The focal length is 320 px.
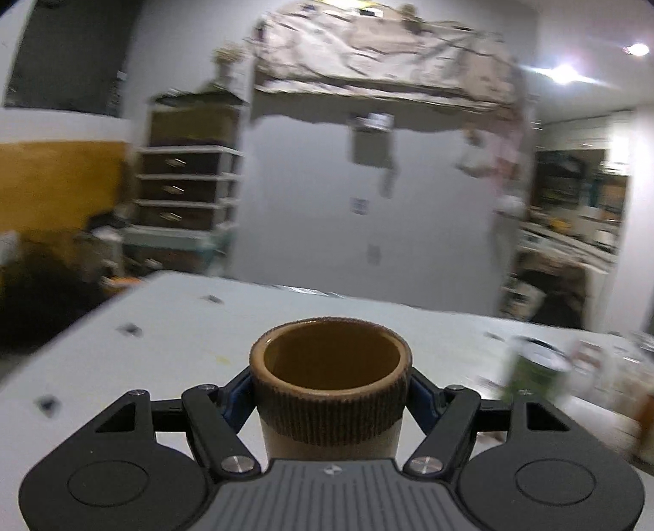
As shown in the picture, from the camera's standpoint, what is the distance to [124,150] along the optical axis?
111.6 cm

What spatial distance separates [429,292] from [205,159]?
94.8cm

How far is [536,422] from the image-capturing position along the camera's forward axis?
68 mm

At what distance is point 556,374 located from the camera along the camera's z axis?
26.5cm

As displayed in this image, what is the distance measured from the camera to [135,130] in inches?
43.38

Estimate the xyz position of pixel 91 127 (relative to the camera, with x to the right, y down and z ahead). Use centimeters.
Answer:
(-88.8, -55.4, 87.7)

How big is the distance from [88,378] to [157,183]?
845 mm

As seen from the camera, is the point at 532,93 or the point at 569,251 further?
the point at 569,251

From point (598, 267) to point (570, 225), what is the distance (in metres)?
1.062

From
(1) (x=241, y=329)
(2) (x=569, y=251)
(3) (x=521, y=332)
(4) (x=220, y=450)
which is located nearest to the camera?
(4) (x=220, y=450)

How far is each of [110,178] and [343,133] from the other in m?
0.949

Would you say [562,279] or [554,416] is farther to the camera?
[562,279]

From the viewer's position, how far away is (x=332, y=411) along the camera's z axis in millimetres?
95

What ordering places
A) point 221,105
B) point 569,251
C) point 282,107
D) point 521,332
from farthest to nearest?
point 569,251 → point 282,107 → point 221,105 → point 521,332

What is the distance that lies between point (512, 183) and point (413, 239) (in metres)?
0.468

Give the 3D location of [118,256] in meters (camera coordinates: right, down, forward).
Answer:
(-0.704, -0.049, 0.914)

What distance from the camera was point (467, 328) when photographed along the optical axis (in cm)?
52.9

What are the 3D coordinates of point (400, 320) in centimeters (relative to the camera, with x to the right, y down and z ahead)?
(12.6, 9.4, 53.1)

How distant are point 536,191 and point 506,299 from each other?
2551mm

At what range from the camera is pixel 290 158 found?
3.688 feet

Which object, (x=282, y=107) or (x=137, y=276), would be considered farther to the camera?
(x=282, y=107)

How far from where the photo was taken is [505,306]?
3.957 feet

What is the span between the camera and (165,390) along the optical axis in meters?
0.285
